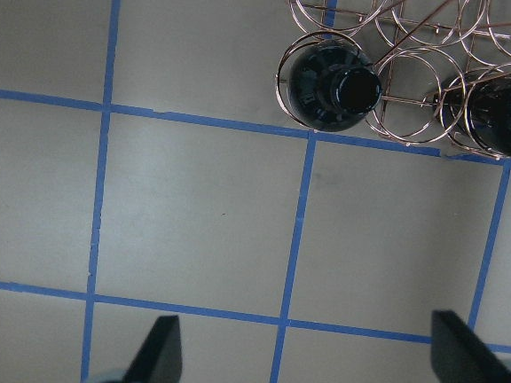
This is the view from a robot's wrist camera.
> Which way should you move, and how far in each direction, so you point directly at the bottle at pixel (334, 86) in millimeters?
23 millimetres right and 99 millimetres up.
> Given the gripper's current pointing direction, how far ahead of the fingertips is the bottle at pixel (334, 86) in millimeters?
Roughly 81 millimetres.
